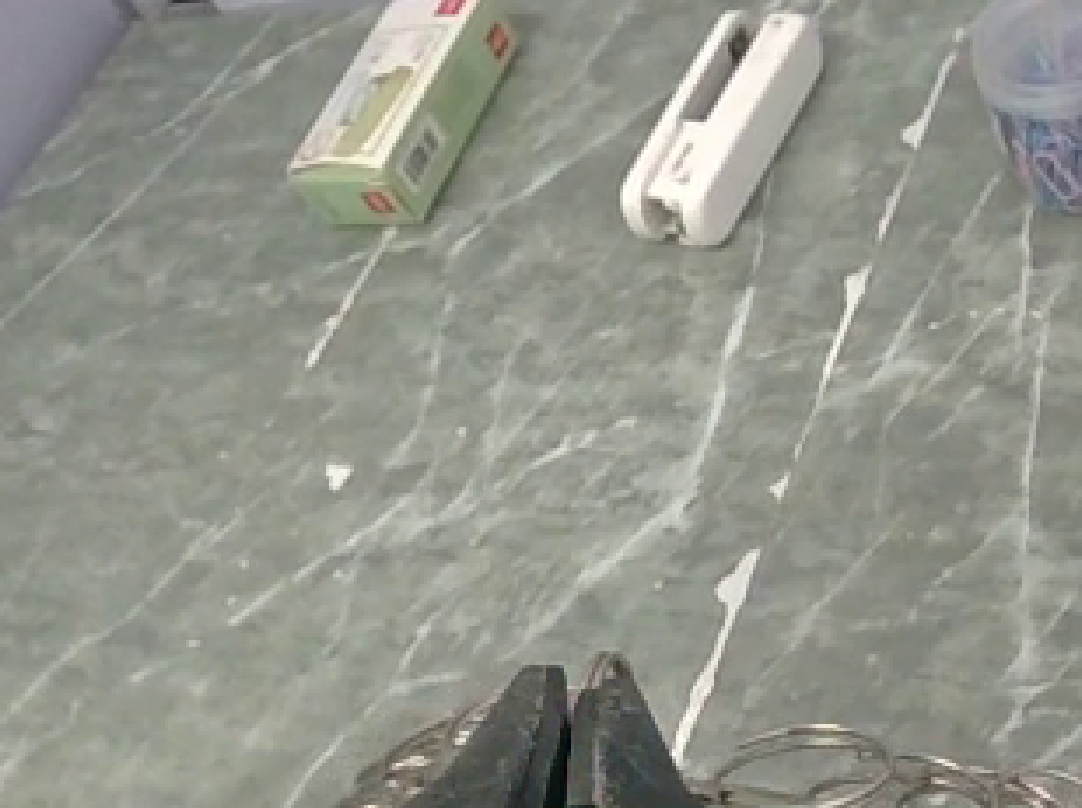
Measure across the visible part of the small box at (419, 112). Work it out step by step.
Actual size ≈ 6.1 cm
Opposite edges: (348, 73), (467, 139)
Apparent size = √((467 - 348)² + (139 - 73)²) = 136 px
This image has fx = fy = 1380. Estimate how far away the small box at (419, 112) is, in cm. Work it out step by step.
Distance = focal length · actual size / apparent size = 1380 · 6.1 / 136 = 61.9 cm
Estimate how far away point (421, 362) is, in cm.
54.4
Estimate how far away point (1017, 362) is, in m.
0.438
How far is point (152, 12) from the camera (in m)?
0.820
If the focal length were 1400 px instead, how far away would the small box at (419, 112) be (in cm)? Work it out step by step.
Distance = focal length · actual size / apparent size = 1400 · 6.1 / 136 = 62.8 cm
